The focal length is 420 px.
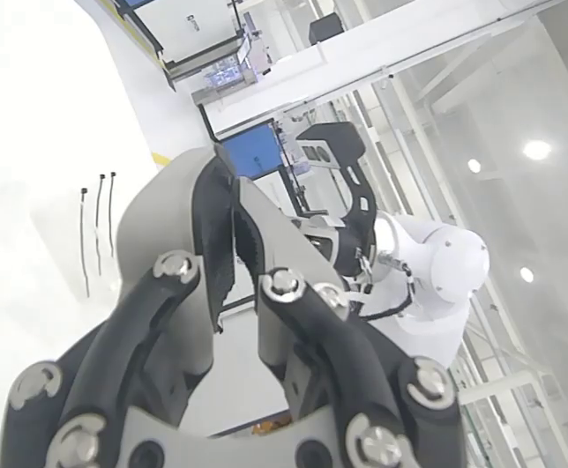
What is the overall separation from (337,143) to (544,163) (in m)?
4.729

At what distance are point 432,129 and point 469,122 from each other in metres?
0.687

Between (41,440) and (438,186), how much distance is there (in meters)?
6.190

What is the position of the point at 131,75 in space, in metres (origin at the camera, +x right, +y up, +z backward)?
(-1.049, 1.094, -2.501)

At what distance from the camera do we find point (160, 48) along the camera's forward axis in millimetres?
3415

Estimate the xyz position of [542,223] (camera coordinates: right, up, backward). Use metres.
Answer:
(2.731, 0.162, -4.643)

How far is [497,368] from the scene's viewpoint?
6.149 metres

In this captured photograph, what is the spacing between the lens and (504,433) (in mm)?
5793

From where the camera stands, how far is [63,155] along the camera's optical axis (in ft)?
1.253

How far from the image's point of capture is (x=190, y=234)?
0.325 feet

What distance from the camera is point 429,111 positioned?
5.544 meters

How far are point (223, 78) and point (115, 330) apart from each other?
4.437 m

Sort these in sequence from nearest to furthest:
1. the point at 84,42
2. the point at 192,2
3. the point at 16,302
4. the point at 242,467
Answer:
the point at 242,467 → the point at 16,302 → the point at 84,42 → the point at 192,2

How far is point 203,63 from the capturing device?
370.7 centimetres

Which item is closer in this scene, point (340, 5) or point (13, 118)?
point (13, 118)

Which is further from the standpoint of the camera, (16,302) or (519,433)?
(519,433)

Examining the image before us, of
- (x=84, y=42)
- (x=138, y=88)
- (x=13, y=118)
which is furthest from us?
(x=138, y=88)

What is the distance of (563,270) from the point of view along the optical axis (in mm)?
4669

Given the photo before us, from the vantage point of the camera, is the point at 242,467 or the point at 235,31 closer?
the point at 242,467

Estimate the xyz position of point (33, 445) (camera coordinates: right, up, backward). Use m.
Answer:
(-0.042, -0.035, -0.066)

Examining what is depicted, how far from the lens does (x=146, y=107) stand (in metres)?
2.603

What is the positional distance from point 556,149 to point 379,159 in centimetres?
227.1

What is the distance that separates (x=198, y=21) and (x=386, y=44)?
1.747 meters
